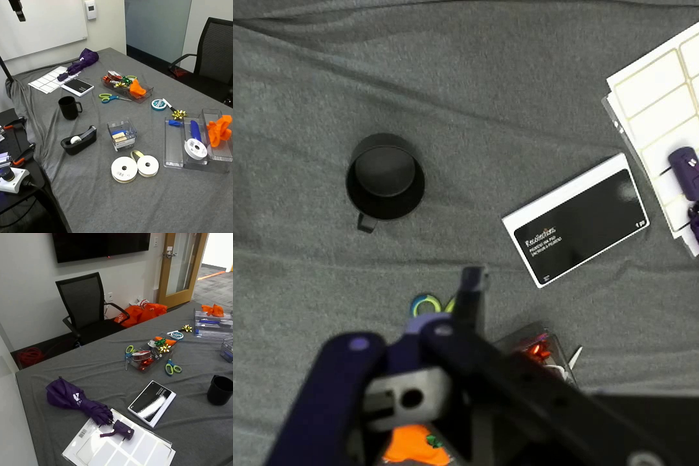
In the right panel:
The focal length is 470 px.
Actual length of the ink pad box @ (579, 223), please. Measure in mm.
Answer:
194mm
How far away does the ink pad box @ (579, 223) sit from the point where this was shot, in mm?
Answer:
682mm
